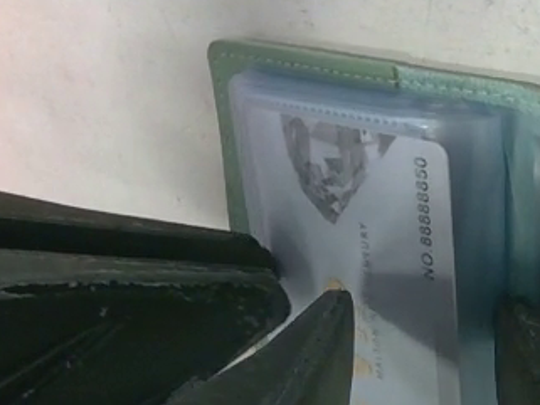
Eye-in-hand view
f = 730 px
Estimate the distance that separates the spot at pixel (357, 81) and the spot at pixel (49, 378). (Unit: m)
0.083 m

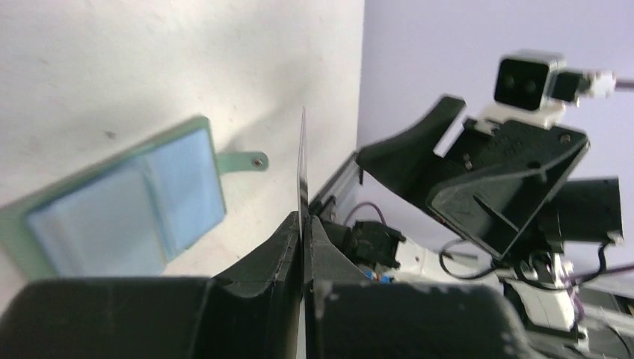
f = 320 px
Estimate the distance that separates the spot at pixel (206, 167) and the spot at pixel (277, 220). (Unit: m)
0.183 m

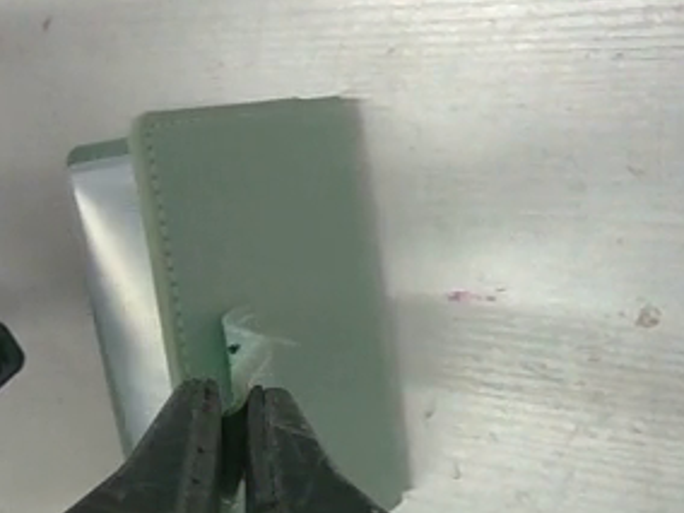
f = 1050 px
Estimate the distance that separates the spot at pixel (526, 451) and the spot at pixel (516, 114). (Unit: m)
0.082 m

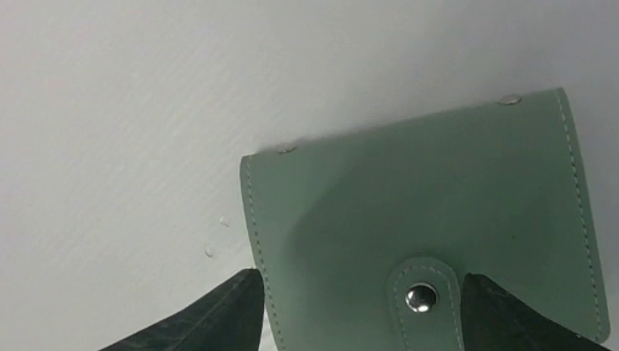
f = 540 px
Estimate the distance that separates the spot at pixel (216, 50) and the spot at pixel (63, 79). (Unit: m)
0.060 m

